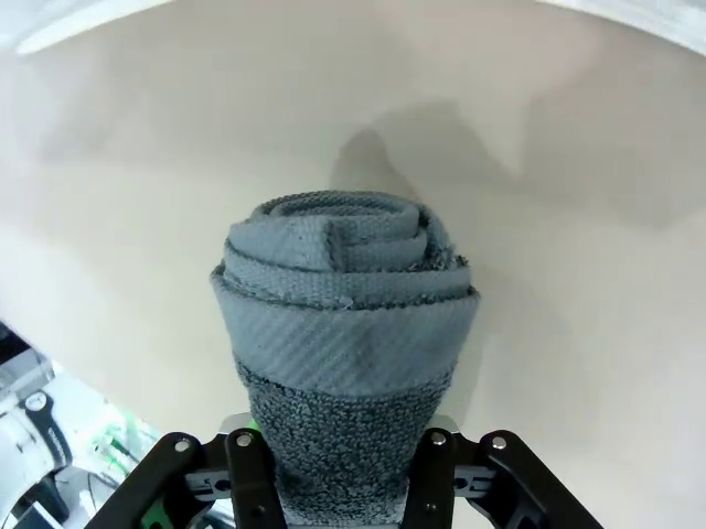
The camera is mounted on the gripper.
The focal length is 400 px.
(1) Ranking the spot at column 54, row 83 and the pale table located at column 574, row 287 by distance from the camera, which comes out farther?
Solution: spot at column 54, row 83
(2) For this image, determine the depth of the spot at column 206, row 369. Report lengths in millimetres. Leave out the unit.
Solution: 243
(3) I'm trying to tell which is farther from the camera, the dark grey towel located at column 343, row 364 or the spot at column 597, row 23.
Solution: spot at column 597, row 23
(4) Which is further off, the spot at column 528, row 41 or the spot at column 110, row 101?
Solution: spot at column 110, row 101
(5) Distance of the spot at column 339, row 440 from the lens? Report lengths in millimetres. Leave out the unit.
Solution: 91
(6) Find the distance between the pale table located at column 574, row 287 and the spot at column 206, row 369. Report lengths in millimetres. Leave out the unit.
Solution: 216
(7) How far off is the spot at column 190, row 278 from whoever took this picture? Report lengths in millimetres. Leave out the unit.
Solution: 221
